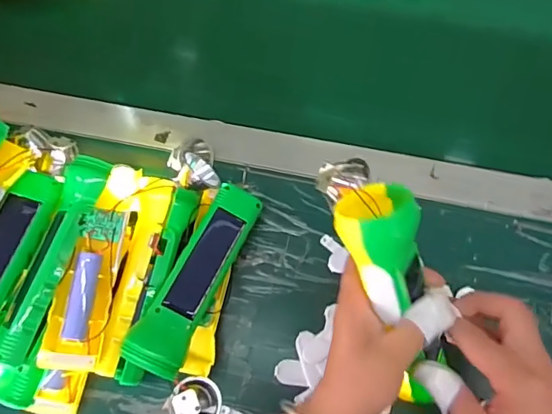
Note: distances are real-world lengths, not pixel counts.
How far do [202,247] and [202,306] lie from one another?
49 mm

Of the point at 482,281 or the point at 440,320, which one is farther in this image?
the point at 482,281

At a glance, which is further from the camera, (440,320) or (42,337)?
(42,337)

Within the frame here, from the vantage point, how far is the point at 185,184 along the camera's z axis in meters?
0.416

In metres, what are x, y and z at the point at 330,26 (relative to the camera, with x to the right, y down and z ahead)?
(0.084, -0.273, 0.697)

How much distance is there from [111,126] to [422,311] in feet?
1.187

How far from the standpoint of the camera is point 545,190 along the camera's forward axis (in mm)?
434

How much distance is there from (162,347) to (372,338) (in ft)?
0.555

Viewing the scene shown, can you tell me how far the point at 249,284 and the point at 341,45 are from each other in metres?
0.450

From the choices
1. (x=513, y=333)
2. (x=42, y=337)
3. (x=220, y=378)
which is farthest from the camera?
(x=220, y=378)

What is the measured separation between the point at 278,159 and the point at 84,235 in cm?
18.8

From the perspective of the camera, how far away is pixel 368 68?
745mm

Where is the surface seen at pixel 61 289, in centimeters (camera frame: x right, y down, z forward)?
(-16.4, 6.3, 36.9)

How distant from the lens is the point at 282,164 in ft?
1.511

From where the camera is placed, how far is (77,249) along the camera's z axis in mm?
373

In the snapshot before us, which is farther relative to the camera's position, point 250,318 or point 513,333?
point 250,318

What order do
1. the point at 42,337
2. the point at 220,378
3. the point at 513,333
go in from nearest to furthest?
the point at 513,333
the point at 42,337
the point at 220,378

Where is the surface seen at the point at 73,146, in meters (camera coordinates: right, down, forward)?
(-0.178, -0.054, 0.421)

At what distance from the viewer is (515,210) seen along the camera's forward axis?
0.430m

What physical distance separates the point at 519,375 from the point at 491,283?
0.476ft

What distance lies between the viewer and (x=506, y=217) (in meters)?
0.431

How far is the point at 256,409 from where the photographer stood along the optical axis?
40.2cm

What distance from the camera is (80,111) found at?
503mm
